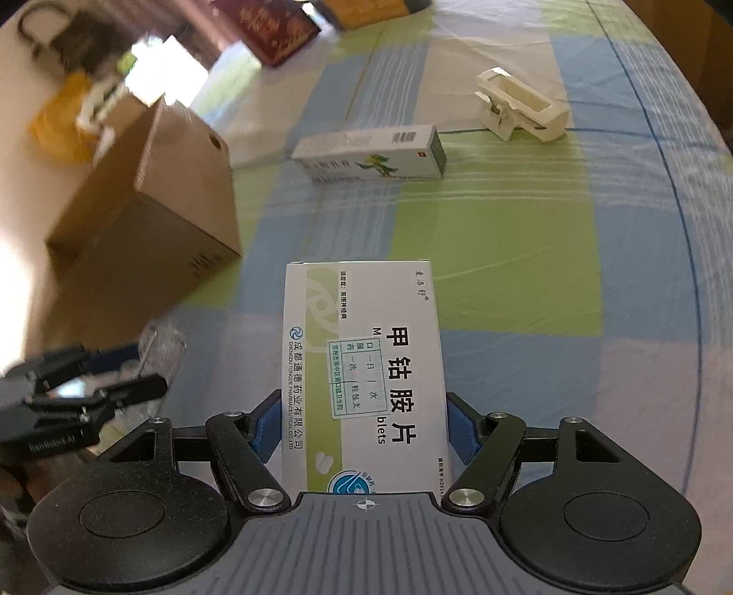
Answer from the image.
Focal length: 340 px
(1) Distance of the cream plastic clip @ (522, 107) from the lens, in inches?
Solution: Approximately 8.1 inches.
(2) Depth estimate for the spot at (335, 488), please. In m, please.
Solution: Approximately 0.112 metres.
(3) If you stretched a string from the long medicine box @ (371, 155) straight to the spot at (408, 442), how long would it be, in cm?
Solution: Approximately 20.9 centimetres.
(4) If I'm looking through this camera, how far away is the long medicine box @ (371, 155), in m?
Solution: Approximately 0.241 metres.
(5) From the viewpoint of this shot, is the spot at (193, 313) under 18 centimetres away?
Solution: Nope.
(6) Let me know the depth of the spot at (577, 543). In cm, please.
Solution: Approximately 3.9 centimetres.
